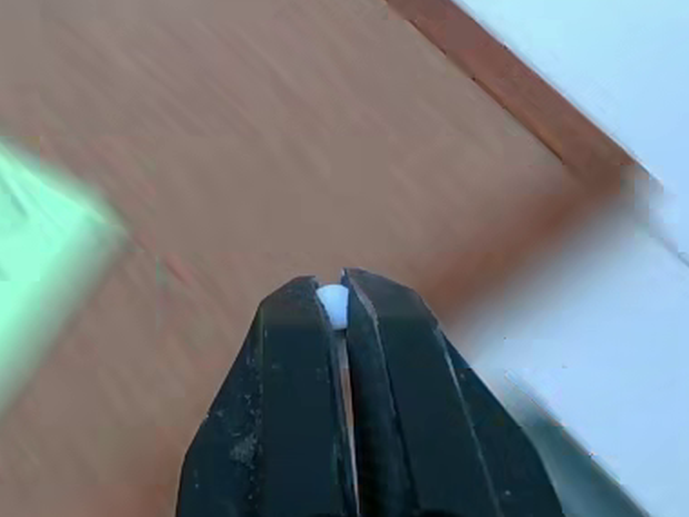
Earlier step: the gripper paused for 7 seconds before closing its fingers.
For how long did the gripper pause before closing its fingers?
The gripper paused for 7 seconds.

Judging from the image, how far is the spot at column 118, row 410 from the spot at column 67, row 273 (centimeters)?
3.7 centimeters

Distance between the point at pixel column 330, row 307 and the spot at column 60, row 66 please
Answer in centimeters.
14.9 centimeters

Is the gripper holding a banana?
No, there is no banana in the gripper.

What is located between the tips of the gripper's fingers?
A small white object

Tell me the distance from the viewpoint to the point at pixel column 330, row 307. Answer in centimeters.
9.0 centimeters

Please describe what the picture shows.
A dark gripper with a small white object between its fingertips is seen above a blurred brown surface with a reddish-brown edge, with a pale green item at the left and pale areas at the right.

